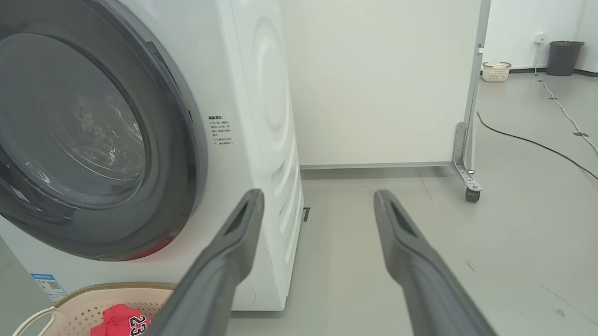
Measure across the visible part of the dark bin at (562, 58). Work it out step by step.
Real span ≈ 24.4 cm
Edge pixels: (548, 56), (576, 60)
Span in pixels = √((576 − 548)² + (60 − 56)²) = 28 px
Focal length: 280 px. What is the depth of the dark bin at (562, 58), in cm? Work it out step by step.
Distance from the camera = focal length × real span ÷ span in pixels = 280 × 24.4 ÷ 28 = 244.0 cm
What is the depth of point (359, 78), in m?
0.940
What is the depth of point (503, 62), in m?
2.576
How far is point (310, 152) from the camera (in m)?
1.118
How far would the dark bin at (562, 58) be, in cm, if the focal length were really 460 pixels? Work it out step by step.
Distance from the camera = focal length × real span ÷ span in pixels = 460 × 24.4 ÷ 28 = 400.9 cm
